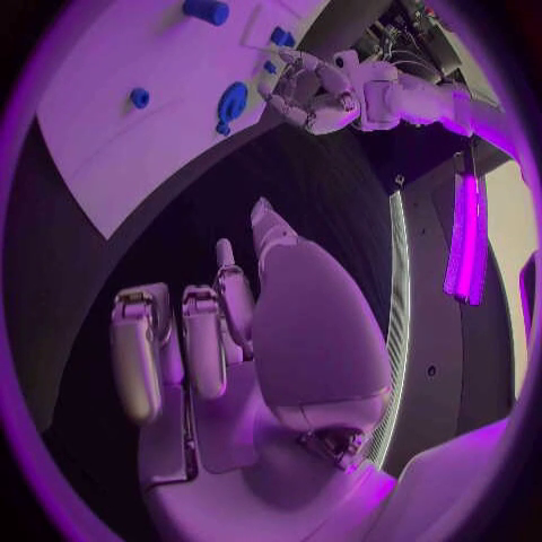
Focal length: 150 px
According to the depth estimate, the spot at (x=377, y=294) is 130 cm from the camera.
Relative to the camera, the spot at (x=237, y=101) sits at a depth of 18 cm.
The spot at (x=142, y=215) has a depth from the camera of 20 cm.
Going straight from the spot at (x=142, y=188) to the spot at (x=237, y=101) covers 18 cm.
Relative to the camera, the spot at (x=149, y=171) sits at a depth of 15 cm.
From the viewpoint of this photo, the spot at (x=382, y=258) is 147 cm away.
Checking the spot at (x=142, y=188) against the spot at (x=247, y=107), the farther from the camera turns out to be the spot at (x=247, y=107).
